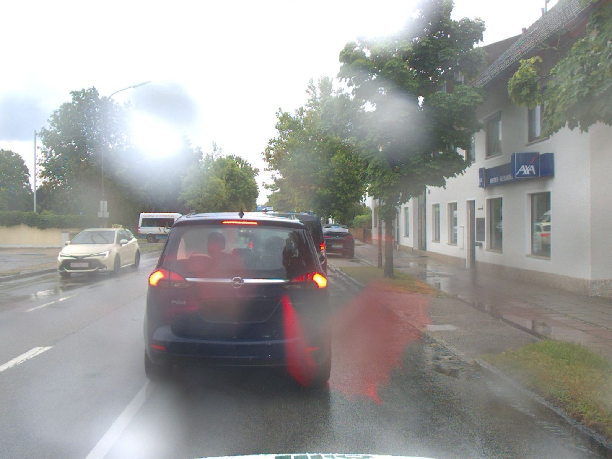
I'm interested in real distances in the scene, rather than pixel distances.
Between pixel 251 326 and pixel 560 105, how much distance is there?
10.5 ft

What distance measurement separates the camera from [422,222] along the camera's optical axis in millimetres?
33083

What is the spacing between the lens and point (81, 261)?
18.9 m

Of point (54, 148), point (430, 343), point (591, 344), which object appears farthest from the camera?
point (54, 148)

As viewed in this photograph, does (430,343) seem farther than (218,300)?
Yes

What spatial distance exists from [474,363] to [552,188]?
972 cm

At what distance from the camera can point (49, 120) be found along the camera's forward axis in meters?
44.3

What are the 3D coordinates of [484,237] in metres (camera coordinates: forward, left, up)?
(20.95, -6.00, -0.26)

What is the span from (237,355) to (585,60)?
12.5 ft

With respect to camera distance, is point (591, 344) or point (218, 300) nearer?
point (218, 300)

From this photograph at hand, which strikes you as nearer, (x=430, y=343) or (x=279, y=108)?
(x=430, y=343)

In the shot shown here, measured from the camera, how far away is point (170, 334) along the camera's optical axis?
525cm

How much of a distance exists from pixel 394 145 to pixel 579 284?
5.54m

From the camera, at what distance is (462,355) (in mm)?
7528

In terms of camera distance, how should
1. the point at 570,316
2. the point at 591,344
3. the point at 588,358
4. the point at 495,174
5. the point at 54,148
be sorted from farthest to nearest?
the point at 54,148
the point at 495,174
the point at 570,316
the point at 591,344
the point at 588,358

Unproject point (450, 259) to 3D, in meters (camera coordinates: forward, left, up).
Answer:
(25.58, -5.92, -1.18)

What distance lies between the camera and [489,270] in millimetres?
20366

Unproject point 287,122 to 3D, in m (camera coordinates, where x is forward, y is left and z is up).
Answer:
(43.64, 1.33, 7.25)

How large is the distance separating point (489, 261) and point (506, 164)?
3.46 metres

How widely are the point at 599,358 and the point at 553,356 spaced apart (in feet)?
1.56

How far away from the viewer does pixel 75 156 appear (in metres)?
44.9

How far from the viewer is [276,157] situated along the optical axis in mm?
41697

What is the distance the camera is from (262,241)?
547 centimetres
